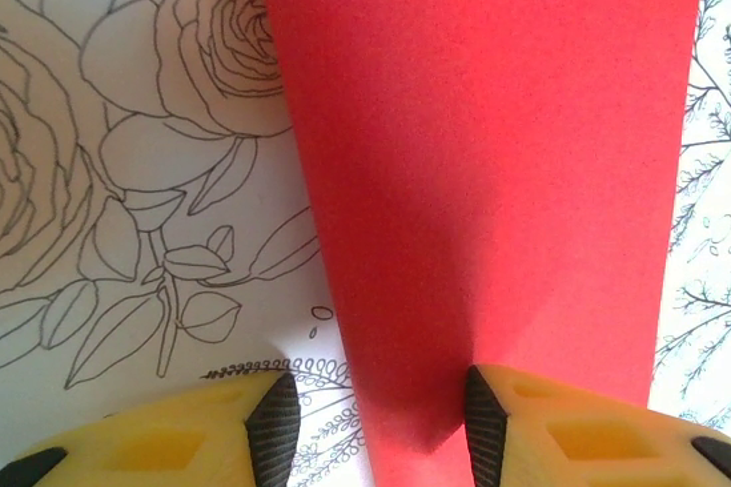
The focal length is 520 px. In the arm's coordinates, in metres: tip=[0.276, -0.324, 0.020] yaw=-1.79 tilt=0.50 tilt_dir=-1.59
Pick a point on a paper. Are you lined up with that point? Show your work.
Paper: at (127, 242)
Going straight down, the gripper lands at: (376, 387)
Error right in the image: about -0.035 m
Error up in the image: about 0.035 m
Image right, in the arm's axes = (cos(yaw), sin(yaw)) = (cos(-1.79), sin(-1.79)) = (-0.217, -0.976)
Image up, in the arm's axes = (-sin(yaw), cos(yaw)) = (0.976, -0.217)
Move = error right * image right + error up * image up = -0.035 * (-0.217, -0.976) + 0.035 * (0.976, -0.217) = (0.042, 0.027) m
New position = tip + move = (0.276, -0.324) + (0.042, 0.027) = (0.318, -0.297) m
Length of the move = sqrt(0.042^2 + 0.027^2) = 0.050 m
Lined up (within 0.02 m)? 0.050 >= 0.02, so no
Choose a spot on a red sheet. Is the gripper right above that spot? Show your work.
Red sheet: at (482, 33)
Going straight down, the gripper lands at: (376, 387)
Error right in the image: about 0.020 m
Error up in the image: about 0.060 m
Image right, in the arm's axes = (cos(yaw), sin(yaw)) = (cos(-1.79), sin(-1.79)) = (-0.217, -0.976)
Image up, in the arm's axes = (-sin(yaw), cos(yaw)) = (0.976, -0.217)
Move = error right * image right + error up * image up = 0.020 * (-0.217, -0.976) + 0.060 * (0.976, -0.217) = (0.054, -0.033) m
New position = tip + move = (0.276, -0.324) + (0.054, -0.033) = (0.330, -0.357) m
Length of the move = sqrt(0.054^2 + (-0.033)^2) = 0.063 m
Lined up (within 0.02 m)? 0.063 >= 0.02, so no
